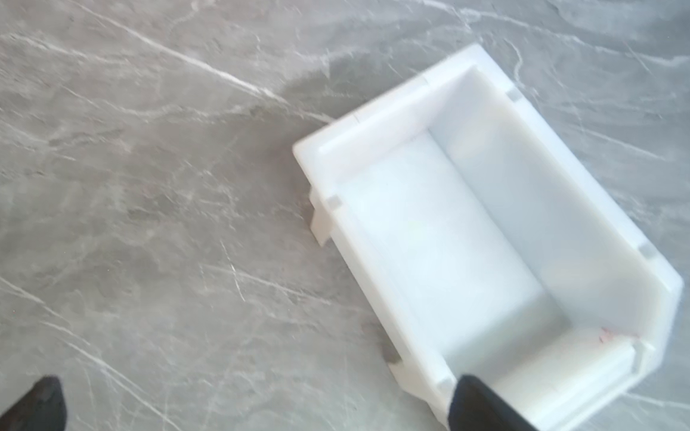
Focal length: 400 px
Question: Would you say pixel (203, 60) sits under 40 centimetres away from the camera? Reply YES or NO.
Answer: YES

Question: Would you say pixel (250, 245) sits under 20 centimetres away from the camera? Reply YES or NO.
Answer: NO

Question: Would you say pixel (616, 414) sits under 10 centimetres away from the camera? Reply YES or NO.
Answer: NO

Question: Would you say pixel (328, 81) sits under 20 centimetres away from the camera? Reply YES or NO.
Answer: NO

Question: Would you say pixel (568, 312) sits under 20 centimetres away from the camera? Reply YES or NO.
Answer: NO

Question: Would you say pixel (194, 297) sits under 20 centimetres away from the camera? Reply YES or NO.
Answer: NO

